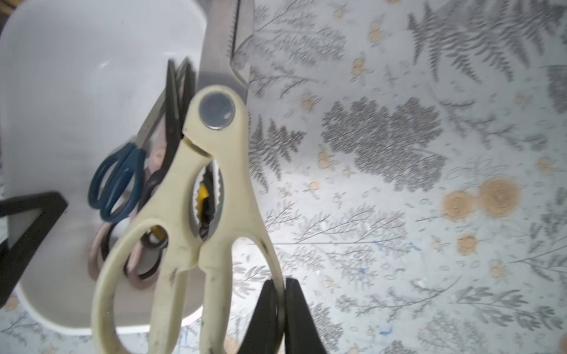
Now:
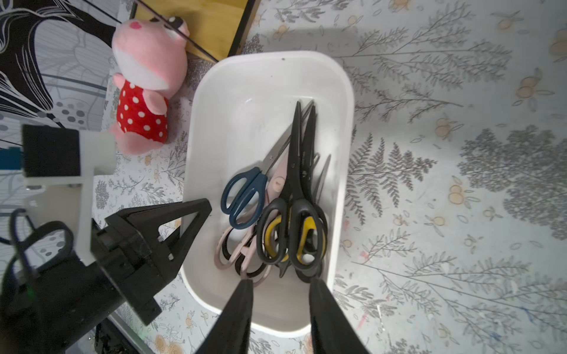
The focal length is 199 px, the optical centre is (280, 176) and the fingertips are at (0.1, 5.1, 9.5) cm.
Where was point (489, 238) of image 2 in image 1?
[349, 192]
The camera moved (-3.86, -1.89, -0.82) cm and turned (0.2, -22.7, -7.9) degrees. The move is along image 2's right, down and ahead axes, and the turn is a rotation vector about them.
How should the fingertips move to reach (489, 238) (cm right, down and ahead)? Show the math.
In image 1: (349, 192)
Lens distortion: small
Corrected for the turn = (349, 192) rotated by (-0.2, 22.7, 7.9) degrees = (454, 215)
Disparity in x = 454 - 489 = -35 px
Pixels from centre = 454 - 280 = 174 px
Depth = (focal length * move right - pixels from centre * move ahead) / disparity = (199 * (-3.86) - 174 * (-0.82)) / (-35) = (-768.14 - (-142.68)) / (-35) = -625.46 / (-35) = 17.9 cm
Right of the camera ≈ 18.8 cm
Down from the camera ≈ 5.2 cm
Offset = (right, down, depth) - fingertips = (18.8, 5.2, 17.9) - (0.1, 5.1, 9.5) = (18.7, 0.1, 8.4) cm
Would the fingertips close on that exact spot? no
